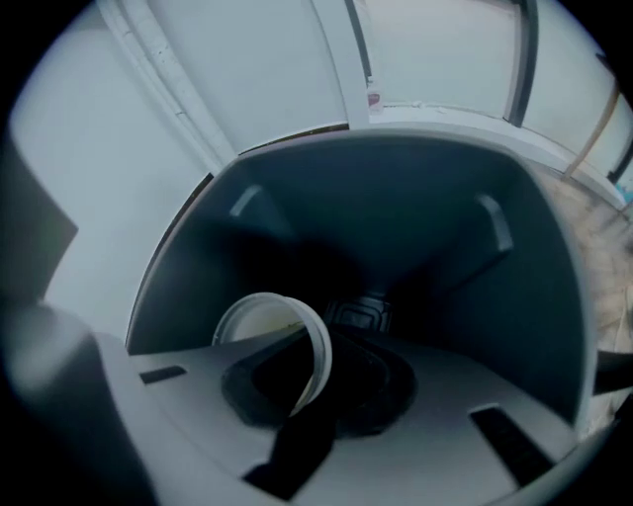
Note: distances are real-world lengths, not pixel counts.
The spot at x=294, y=114 and the spot at x=236, y=142 sit about 43.8 centimeters from each other.
Comparing how far the spot at x=236, y=142 and the spot at x=294, y=114 are from the camera, the farther is the spot at x=236, y=142.
The spot at x=247, y=134 has a depth from the camera of 69.0 centimeters.
The depth of the spot at x=212, y=150 is 59.2 centimeters.
The scene depth at the spot at x=301, y=125 is 61.3 centimeters.
